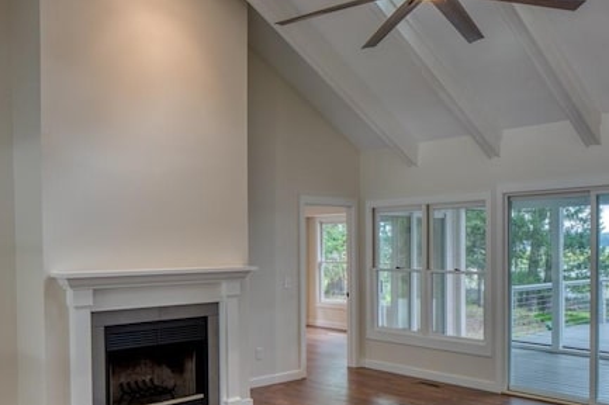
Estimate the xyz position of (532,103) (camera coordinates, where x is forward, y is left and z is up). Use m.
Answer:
(5.55, -2.15, 0.94)

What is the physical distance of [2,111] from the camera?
15.9 feet

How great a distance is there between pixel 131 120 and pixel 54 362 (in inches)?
77.2

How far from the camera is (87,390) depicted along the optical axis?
452 cm

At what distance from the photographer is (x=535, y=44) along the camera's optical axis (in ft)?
15.4

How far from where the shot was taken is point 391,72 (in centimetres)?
594

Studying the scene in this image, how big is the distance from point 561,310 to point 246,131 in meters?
3.57

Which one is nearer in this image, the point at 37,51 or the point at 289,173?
the point at 37,51

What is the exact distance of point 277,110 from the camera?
261 inches

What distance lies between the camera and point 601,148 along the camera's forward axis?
535cm

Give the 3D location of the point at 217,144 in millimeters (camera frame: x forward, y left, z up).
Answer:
(5388, 785, 527)

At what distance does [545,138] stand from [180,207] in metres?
3.53

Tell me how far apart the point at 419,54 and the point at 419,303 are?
2.93m

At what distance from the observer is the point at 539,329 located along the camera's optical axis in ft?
19.3

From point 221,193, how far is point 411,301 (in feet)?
9.27

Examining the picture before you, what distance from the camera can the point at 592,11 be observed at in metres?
4.41

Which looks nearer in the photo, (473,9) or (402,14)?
(402,14)

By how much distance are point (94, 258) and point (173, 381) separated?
1.40 m

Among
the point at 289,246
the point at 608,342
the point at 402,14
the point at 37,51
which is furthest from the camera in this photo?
the point at 289,246

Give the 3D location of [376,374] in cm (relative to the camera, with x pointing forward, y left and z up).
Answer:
(683, -83, -199)

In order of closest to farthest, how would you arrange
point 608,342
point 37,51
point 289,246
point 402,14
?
1. point 402,14
2. point 37,51
3. point 608,342
4. point 289,246

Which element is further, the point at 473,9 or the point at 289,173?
the point at 289,173

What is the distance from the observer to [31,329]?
4597 mm
